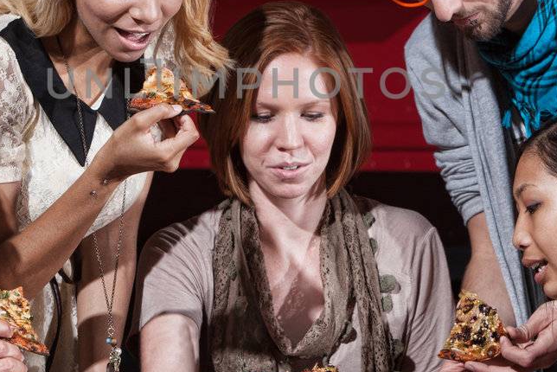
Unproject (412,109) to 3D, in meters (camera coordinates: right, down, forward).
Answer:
(0.40, -0.23, 4.31)

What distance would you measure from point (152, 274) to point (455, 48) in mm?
823

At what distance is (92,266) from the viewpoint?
305 centimetres

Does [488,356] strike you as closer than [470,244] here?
Yes

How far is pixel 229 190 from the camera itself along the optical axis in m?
3.04

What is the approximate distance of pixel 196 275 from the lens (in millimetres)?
2991

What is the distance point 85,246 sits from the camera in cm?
304

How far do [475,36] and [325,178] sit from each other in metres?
0.46

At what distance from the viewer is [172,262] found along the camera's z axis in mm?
2980

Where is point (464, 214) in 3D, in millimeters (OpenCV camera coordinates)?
(415, 64, 3240)

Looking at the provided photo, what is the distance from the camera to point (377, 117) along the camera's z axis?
14.2 feet

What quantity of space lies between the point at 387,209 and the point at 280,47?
446 mm

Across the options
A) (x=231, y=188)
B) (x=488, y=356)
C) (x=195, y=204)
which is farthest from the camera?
(x=195, y=204)

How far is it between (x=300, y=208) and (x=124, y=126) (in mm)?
537

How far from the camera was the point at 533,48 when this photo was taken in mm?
2983

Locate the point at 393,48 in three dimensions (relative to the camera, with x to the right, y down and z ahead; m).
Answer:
(0.35, -0.42, 4.46)

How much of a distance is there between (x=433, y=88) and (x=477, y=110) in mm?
130

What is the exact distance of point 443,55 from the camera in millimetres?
3159

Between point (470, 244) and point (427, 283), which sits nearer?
point (427, 283)

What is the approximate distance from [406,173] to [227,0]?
900 mm

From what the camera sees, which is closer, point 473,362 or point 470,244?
point 473,362

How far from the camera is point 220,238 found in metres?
3.01

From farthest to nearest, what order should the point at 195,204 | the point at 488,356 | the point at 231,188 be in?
the point at 195,204, the point at 231,188, the point at 488,356
